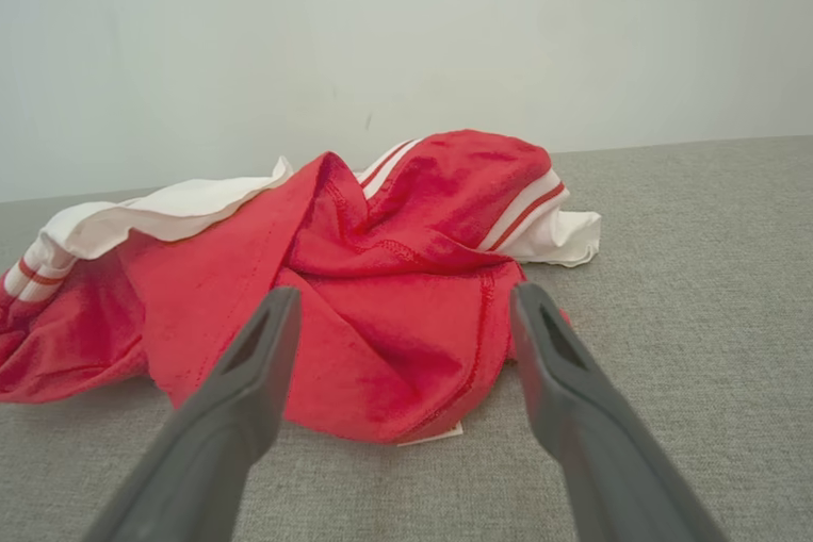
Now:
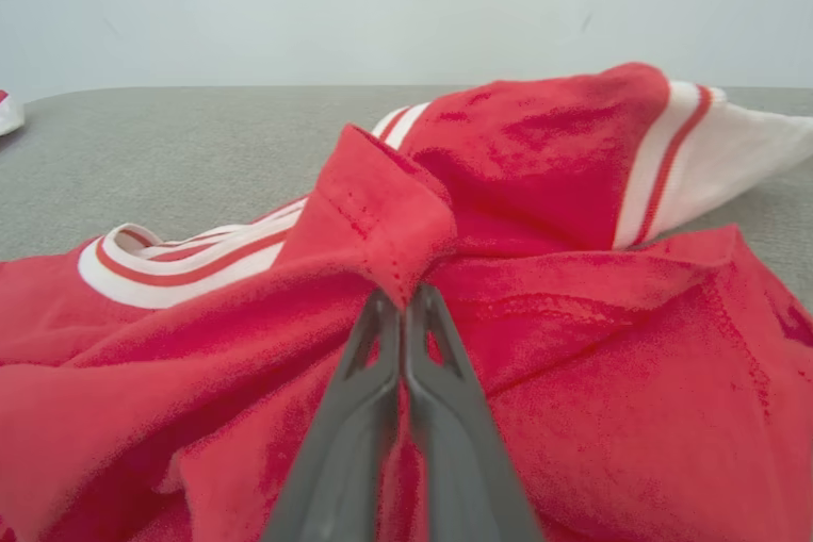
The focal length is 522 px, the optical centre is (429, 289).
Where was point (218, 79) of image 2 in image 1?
[51, 195]
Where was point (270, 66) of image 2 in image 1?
[102, 180]
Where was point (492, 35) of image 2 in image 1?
[296, 144]
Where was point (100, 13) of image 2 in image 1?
out of view
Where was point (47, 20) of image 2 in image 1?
out of view
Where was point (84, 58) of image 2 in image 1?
out of view
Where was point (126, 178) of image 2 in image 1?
out of view
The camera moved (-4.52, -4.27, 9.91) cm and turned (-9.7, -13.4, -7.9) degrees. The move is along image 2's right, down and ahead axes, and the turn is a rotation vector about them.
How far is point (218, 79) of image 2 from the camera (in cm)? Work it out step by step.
Same point in image 1: (51, 195)
Lens distortion: too large to triangulate
Estimated depth ≈ 65.0 cm
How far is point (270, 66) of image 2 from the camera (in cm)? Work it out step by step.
Same point in image 1: (102, 180)
Lens distortion: small
With the camera's turn undone = (102, 180) rotated by (9.7, 13.4, 7.9) degrees = (262, 66)
Parallax in x = 262 - 270 = -8 px, too small to triangulate
Estimated depth ≈ 61.5 cm
